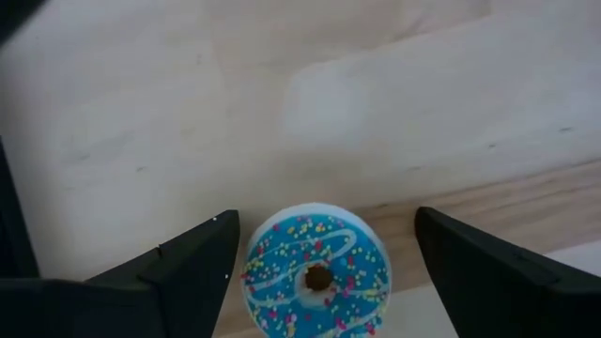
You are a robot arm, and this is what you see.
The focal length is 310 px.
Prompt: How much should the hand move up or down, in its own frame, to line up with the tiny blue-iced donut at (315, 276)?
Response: down by 0.1cm

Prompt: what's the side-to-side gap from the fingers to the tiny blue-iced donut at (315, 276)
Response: left by 0.7cm

